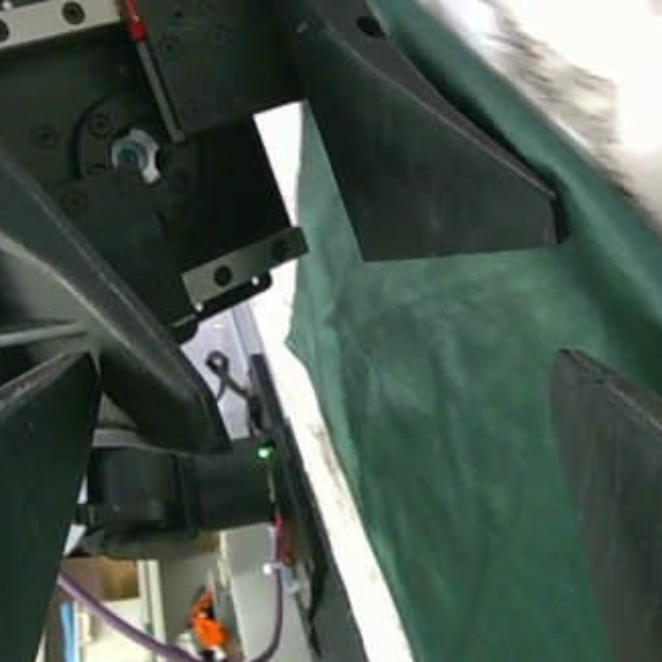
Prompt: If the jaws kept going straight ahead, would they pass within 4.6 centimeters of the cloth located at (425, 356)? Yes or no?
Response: no

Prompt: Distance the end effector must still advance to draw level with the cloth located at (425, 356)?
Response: 73 millimeters along the approach axis.

